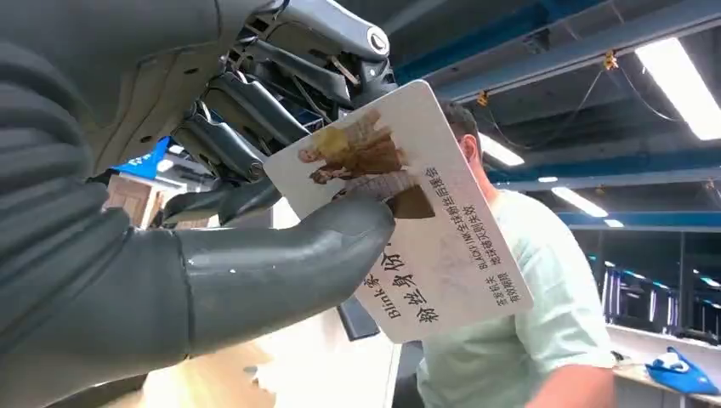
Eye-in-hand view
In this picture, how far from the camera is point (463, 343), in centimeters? About 73.1 centimeters from the camera.
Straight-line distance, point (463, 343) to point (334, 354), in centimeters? Best guess: 31.1 centimeters.
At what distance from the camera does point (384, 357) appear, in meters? 0.588 meters or so.
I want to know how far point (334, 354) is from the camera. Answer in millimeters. The depth is 541 millimeters.
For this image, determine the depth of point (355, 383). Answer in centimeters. Somewhere near 55.9 centimeters.
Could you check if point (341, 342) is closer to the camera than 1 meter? Yes
